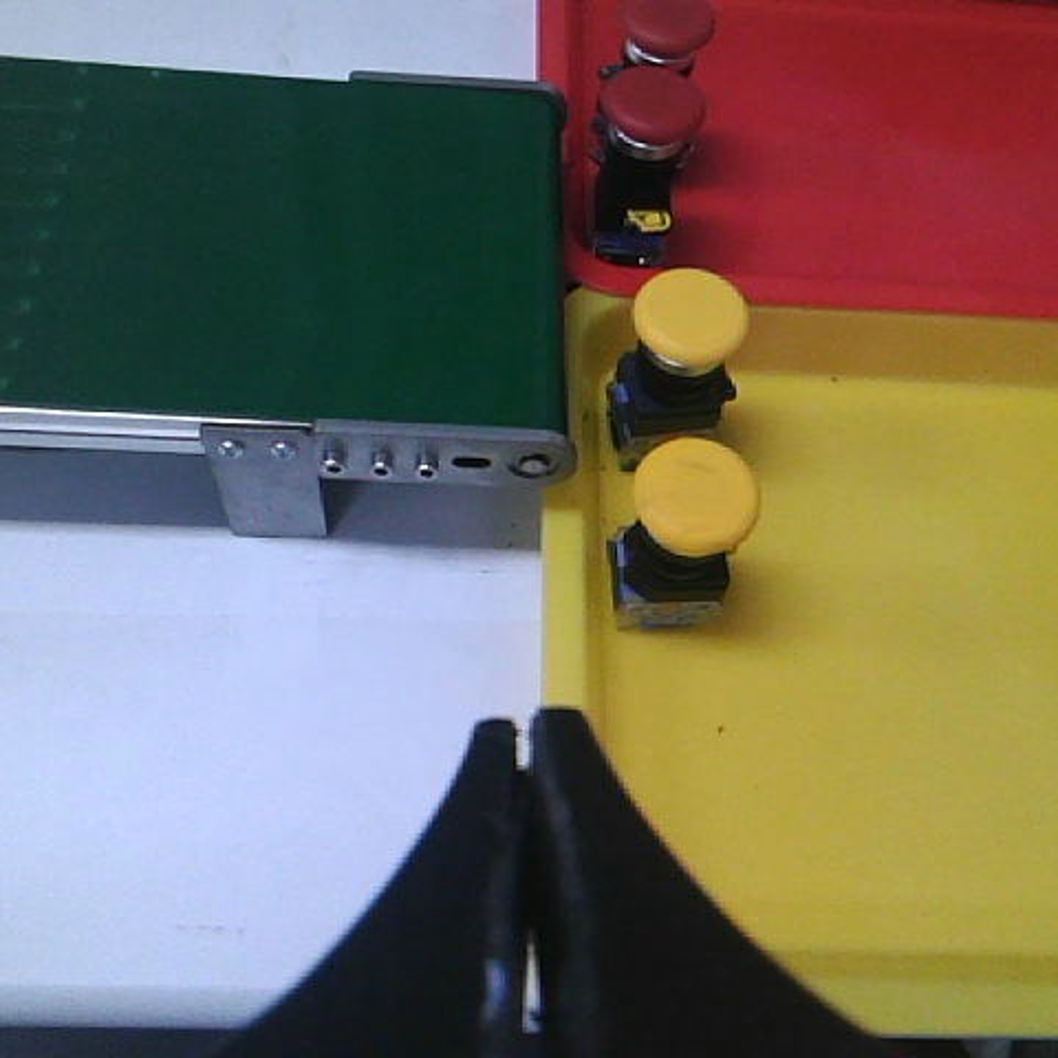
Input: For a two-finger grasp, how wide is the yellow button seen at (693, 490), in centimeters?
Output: Best guess: 3.6 cm.
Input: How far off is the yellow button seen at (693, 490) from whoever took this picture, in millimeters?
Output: Around 315 mm.
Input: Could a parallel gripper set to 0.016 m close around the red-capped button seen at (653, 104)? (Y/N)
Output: N
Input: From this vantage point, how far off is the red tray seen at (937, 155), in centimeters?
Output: Looks like 50.0 cm.
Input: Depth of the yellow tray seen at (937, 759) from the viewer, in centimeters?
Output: 35.7 cm from the camera.
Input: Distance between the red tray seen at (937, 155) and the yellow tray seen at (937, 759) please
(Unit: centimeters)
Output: Looks like 28.7 cm.
